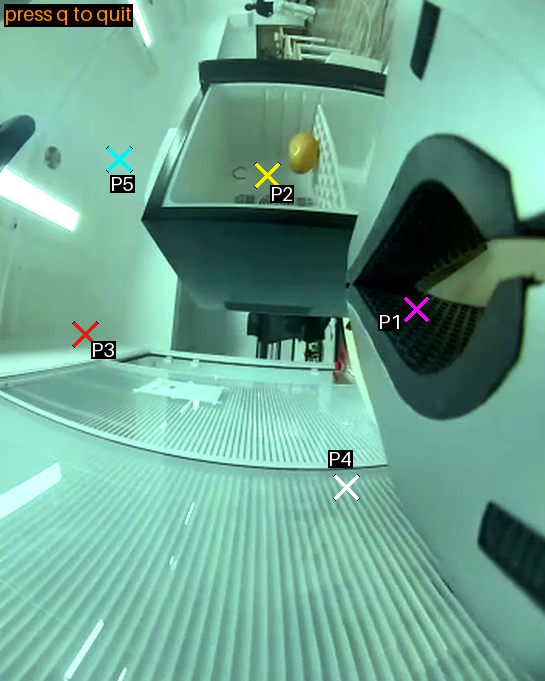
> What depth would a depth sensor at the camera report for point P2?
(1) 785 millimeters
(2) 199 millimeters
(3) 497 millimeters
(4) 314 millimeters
(3)
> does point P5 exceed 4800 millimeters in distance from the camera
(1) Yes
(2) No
(2)
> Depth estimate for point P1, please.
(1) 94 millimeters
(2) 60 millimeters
(1)
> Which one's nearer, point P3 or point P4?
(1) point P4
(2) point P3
(1)
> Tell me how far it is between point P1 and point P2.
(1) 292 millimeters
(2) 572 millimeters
(2)
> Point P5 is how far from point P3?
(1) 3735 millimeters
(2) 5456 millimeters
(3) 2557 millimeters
(3)
